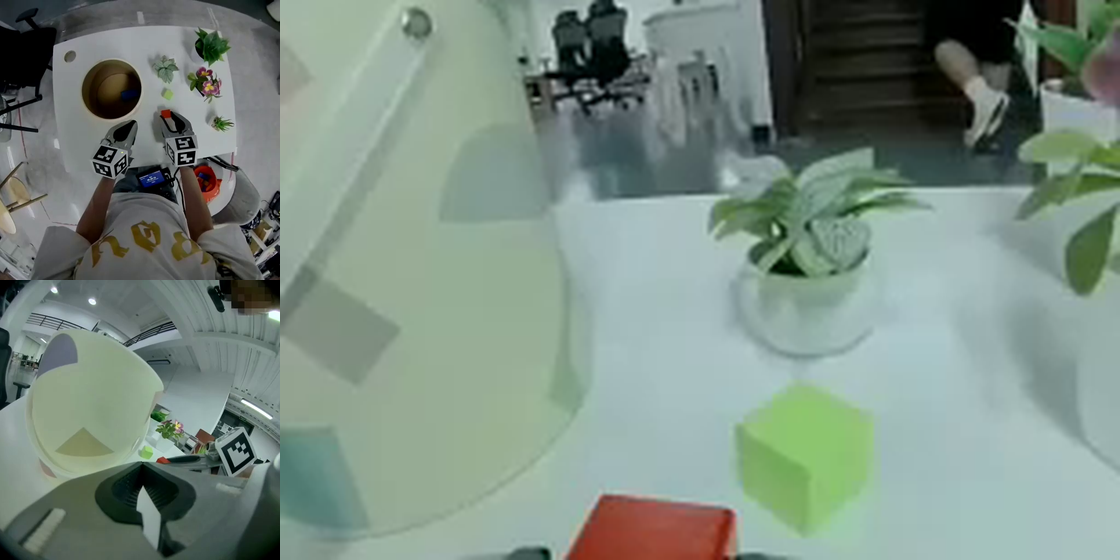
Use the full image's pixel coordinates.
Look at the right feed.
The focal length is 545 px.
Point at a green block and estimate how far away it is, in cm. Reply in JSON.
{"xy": [803, 457], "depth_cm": 14.3}
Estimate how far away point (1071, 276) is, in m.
0.12
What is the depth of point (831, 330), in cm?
21.5
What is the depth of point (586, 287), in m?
0.33
